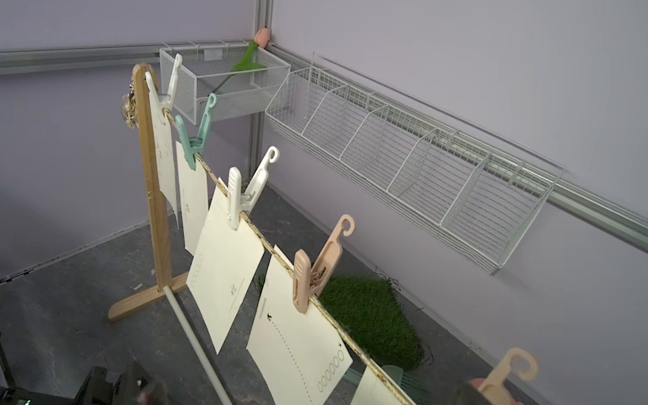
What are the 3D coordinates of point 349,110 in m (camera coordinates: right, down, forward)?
(0.057, -0.201, 0.778)

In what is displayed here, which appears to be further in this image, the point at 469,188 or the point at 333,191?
the point at 333,191

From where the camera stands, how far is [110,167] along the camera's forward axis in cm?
72.7

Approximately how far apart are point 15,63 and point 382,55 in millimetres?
664

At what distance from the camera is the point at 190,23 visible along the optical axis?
735 millimetres

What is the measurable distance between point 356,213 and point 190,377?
0.525m

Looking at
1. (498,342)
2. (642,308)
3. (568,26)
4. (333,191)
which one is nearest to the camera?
(568,26)

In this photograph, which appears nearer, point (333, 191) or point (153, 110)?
point (153, 110)

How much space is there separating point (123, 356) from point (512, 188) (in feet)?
2.492

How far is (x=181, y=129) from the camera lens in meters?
0.317

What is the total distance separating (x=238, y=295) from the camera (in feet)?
0.948

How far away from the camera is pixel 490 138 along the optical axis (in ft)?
1.934

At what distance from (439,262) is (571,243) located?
0.802 feet

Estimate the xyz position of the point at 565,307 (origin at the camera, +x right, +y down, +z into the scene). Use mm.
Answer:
(438, 182, 603)

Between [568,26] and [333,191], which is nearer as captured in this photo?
[568,26]

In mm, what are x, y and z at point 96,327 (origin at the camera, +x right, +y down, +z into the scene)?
(-441, 226, 584)

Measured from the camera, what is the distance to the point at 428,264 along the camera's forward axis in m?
0.764

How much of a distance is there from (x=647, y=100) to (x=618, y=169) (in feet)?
0.290

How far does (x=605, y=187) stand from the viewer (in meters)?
0.506

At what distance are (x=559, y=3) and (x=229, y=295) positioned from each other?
57.5cm

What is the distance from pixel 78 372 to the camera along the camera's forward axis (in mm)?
521

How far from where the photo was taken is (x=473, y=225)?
66.0cm

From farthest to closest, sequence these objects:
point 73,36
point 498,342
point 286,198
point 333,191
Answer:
1. point 286,198
2. point 333,191
3. point 498,342
4. point 73,36
